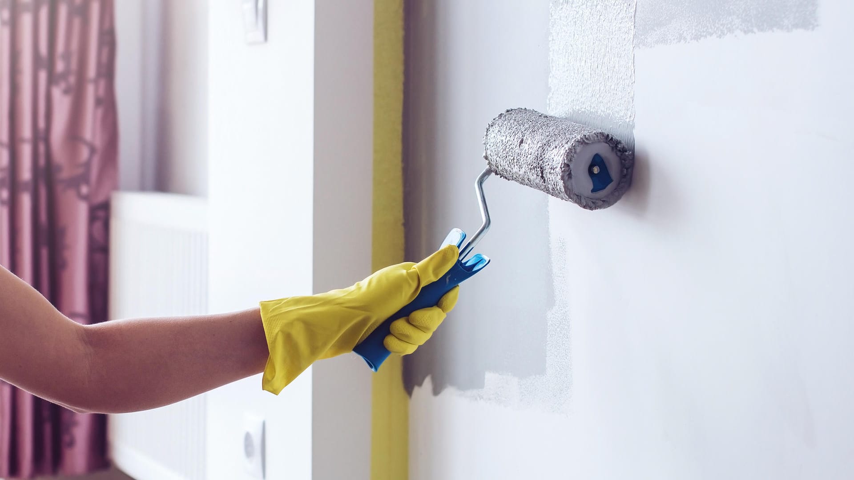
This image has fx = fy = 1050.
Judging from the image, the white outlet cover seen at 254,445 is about 75mm long.
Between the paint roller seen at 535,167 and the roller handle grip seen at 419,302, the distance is 172mm.
